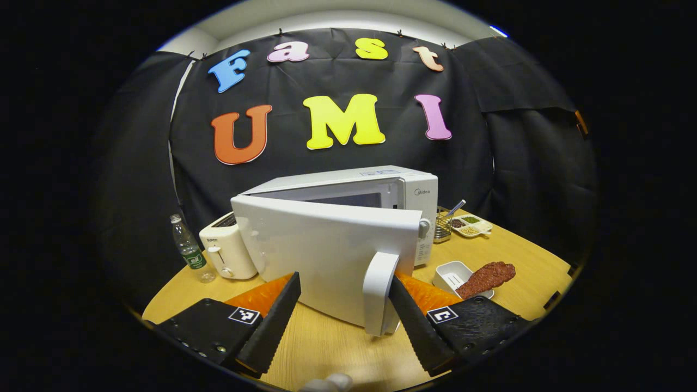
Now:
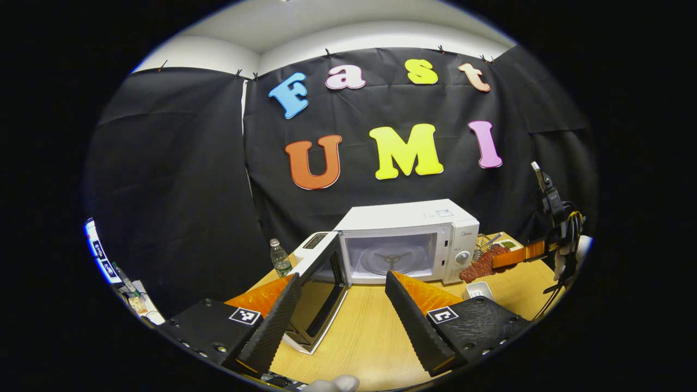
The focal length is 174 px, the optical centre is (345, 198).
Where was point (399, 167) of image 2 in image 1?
[335, 136]
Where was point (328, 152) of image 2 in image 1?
[256, 122]
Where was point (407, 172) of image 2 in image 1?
[343, 141]
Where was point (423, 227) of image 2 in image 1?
[360, 184]
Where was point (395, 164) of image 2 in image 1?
[329, 133]
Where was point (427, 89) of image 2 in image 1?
[373, 64]
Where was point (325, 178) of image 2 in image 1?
[250, 151]
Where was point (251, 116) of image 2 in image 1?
[186, 94]
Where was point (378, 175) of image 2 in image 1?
[310, 145]
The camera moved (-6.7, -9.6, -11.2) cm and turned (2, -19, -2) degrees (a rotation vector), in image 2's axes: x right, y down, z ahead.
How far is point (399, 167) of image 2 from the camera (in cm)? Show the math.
Same point in image 1: (335, 136)
Lens distortion: too large to triangulate
Depth by eye ≈ 78.4 cm
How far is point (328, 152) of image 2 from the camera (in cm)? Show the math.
Same point in image 1: (256, 122)
Lens distortion: too large to triangulate
Depth by eye ≈ 82.1 cm
